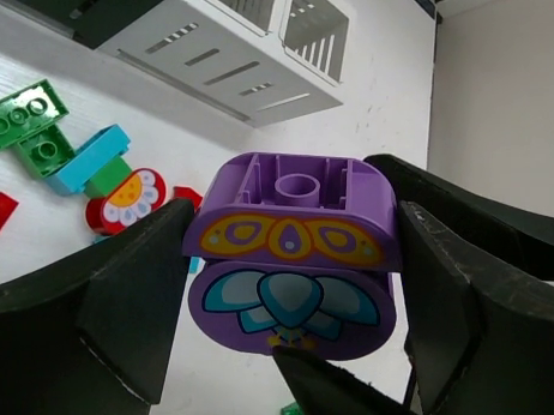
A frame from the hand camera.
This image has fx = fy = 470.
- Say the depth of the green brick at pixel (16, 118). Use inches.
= 13.9
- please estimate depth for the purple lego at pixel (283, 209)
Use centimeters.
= 12.5
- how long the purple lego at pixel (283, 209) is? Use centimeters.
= 5.4
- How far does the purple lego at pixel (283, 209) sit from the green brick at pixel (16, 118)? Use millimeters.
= 317
